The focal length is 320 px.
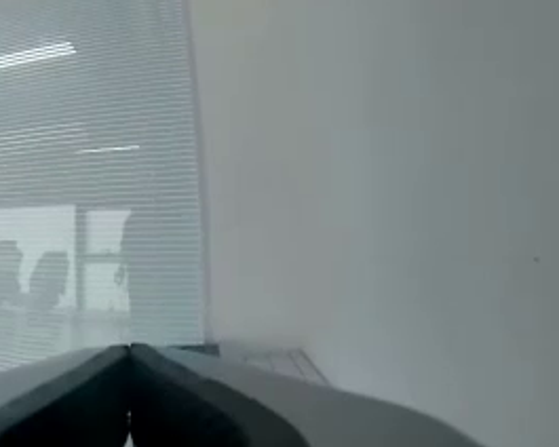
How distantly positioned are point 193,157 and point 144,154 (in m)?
0.161

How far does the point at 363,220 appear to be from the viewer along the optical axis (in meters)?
0.647

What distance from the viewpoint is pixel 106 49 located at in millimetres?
935

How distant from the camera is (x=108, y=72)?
3.060ft

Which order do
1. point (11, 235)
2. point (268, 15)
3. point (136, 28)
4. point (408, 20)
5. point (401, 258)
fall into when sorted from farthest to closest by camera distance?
1. point (268, 15)
2. point (136, 28)
3. point (11, 235)
4. point (401, 258)
5. point (408, 20)

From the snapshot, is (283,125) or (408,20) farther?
(283,125)

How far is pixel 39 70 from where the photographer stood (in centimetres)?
86.2

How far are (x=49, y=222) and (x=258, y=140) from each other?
75.4 centimetres

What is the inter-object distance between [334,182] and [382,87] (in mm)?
278

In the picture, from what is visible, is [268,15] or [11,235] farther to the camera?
[268,15]

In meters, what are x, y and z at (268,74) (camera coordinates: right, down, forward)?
(-0.010, -0.496, 1.050)

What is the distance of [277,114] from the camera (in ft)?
3.435

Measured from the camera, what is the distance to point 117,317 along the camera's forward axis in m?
0.908

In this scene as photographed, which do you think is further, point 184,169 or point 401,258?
point 184,169

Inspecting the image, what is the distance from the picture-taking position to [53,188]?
0.867m

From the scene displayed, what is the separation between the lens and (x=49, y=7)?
880 mm

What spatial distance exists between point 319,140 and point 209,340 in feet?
2.150

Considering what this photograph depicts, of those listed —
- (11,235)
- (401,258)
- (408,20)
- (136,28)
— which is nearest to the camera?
(408,20)

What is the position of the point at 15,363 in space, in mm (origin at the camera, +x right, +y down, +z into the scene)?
(-850, 534, 803)

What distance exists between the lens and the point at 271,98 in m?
1.045

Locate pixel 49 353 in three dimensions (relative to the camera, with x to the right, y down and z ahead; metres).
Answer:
(-0.718, 0.470, 0.840)

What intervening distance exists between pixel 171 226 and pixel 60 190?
40.8cm

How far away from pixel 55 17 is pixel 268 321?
1.386 metres
